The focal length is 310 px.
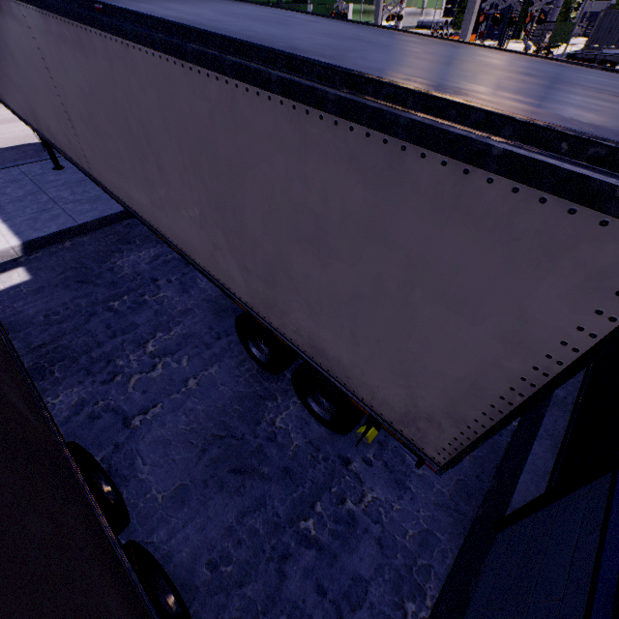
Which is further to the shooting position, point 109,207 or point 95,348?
point 109,207

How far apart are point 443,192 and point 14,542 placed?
2.55 metres

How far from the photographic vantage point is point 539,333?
1.67 meters

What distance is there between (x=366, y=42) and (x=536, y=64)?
4.86 feet

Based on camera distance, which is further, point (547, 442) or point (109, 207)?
point (109, 207)

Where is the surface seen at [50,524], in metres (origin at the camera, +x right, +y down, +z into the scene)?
(-1.40, 1.17, 1.68)

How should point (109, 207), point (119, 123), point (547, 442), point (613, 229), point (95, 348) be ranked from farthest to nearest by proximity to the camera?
1. point (109, 207)
2. point (95, 348)
3. point (119, 123)
4. point (547, 442)
5. point (613, 229)

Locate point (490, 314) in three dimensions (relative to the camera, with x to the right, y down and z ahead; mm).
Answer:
(1063, 31, 1813)

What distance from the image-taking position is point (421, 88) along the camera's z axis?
1517mm

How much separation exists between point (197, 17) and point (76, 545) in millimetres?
4317

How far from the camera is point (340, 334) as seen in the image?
117 inches

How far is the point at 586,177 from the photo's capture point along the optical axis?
1.23 metres

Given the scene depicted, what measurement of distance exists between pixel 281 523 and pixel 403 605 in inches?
57.7

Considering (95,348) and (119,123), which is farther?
(95,348)

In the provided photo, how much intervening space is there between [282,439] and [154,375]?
226 centimetres

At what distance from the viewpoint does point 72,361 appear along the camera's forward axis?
4.91 meters

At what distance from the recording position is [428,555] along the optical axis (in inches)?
137

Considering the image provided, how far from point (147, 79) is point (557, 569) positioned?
4.82 meters

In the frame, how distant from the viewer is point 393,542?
355cm

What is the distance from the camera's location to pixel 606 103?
1754 mm

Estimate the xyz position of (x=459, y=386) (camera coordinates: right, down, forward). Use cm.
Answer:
(110, 56, 226)

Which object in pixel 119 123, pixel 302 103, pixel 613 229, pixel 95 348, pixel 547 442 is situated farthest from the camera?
pixel 95 348

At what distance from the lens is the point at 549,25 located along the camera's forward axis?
3903 centimetres
